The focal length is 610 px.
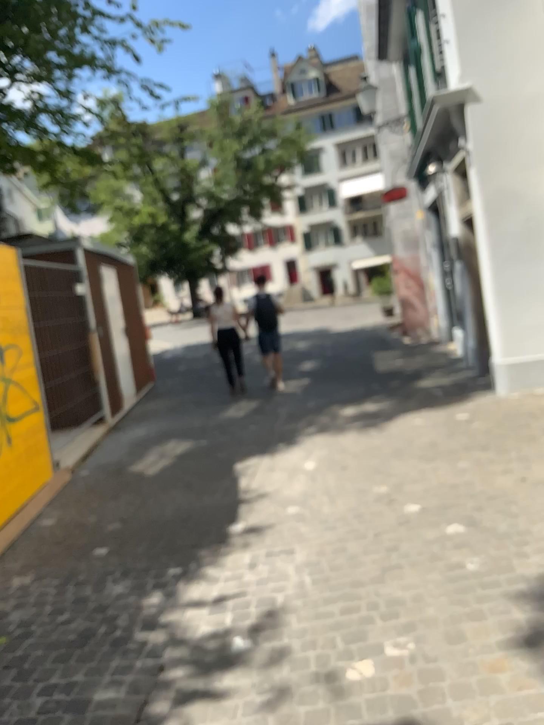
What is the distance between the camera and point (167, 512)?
4457 millimetres

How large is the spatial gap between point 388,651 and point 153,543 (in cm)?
199

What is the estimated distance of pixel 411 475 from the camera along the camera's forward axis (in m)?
4.19

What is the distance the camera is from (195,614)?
2.92 metres

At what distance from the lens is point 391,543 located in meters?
3.21

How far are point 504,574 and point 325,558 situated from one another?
938mm

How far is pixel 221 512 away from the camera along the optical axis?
14.1 ft

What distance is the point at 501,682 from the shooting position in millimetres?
2016

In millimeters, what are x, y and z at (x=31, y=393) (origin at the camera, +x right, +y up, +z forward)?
(-1974, -272, 4992)

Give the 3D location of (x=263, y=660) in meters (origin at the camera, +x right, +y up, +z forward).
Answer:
(-0.04, -1.20, 2.45)

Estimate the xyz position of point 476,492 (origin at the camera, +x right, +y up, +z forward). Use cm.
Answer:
(121, -79, 363)

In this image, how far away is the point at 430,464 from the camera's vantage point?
14.2ft

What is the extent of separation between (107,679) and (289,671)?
2.58 feet

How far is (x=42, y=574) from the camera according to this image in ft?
11.9

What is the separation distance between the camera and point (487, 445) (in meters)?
4.49

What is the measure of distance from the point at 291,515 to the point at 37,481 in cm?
226
